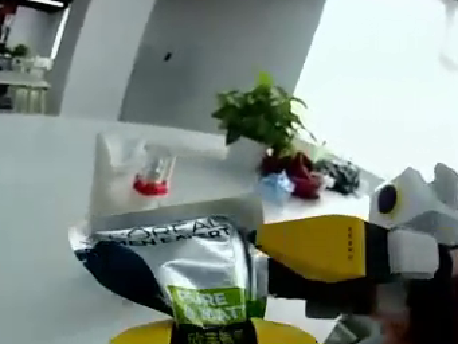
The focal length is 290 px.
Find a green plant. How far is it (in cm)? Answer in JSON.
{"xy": [261, 114], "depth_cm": 99.9}
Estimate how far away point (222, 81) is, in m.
2.723
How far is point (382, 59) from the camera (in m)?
1.768
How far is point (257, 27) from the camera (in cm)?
241.7
